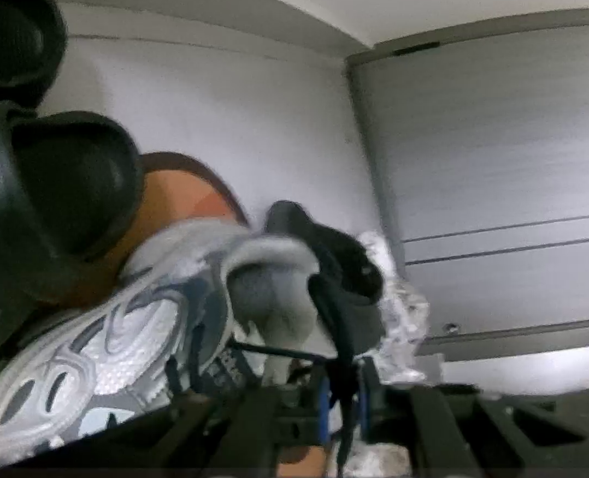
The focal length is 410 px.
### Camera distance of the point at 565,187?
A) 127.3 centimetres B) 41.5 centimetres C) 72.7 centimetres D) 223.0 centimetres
C

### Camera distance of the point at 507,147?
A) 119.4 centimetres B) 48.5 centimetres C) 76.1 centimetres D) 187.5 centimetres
C

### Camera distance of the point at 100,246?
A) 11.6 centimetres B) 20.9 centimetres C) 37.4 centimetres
B

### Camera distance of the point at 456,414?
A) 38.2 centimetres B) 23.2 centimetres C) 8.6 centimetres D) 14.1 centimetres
C

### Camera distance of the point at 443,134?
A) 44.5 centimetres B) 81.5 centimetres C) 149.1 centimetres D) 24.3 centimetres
B

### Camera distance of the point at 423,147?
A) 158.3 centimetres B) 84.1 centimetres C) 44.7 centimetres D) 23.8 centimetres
B

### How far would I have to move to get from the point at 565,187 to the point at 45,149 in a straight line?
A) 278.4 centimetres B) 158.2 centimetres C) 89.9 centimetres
C

